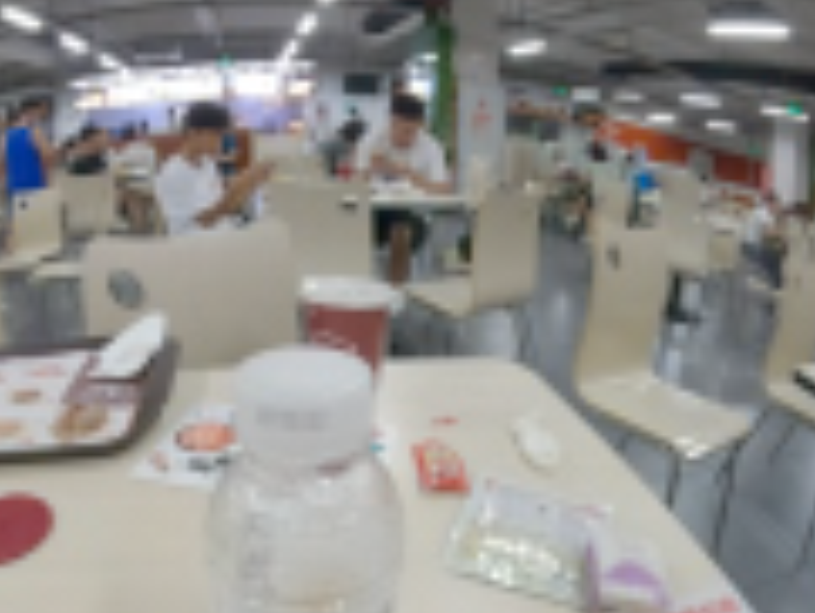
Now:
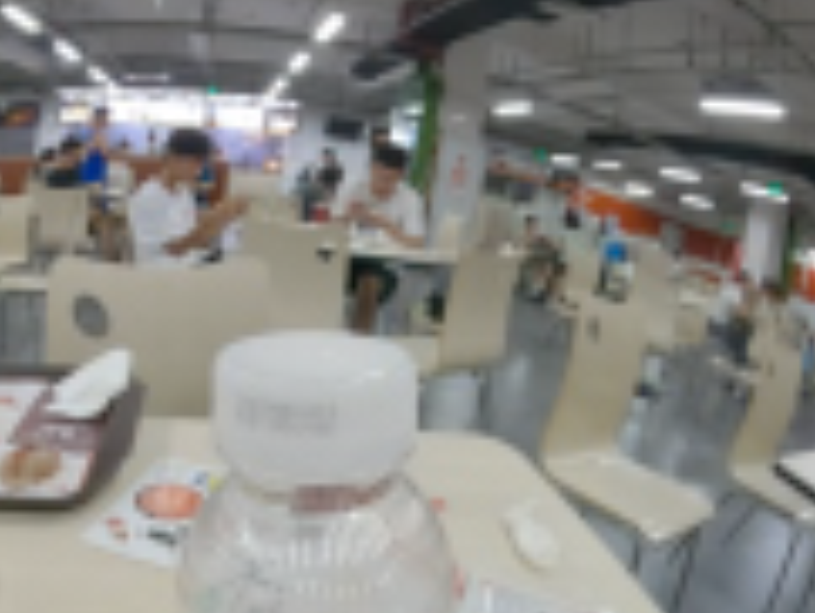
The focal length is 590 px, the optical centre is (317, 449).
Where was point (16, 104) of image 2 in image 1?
[30, 100]
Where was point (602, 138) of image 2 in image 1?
[619, 69]
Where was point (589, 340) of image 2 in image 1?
[609, 267]
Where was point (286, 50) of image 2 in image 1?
[293, 14]
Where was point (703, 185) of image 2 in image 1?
[725, 109]
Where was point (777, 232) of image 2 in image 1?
[802, 152]
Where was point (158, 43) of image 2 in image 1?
[164, 23]
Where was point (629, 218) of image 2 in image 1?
[657, 147]
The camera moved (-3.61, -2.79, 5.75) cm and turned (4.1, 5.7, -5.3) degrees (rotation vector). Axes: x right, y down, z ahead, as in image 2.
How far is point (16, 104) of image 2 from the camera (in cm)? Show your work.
Same point in image 1: (30, 100)
Lens distortion: too large to triangulate
Depth by eye ≈ 610.9 cm
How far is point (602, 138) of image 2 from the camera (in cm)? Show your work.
Same point in image 1: (619, 69)
Lens distortion: too large to triangulate
Depth by eye ≈ 698.4 cm
